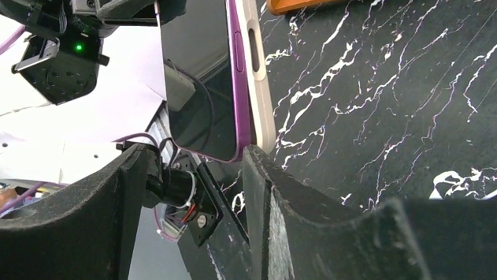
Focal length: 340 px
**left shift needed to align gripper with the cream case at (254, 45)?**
no

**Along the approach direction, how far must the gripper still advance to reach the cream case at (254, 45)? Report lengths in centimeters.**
Approximately 3.6 cm.

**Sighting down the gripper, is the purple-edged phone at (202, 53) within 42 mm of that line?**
yes

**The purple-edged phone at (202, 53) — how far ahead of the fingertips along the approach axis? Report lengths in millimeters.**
That'd be 45 mm.

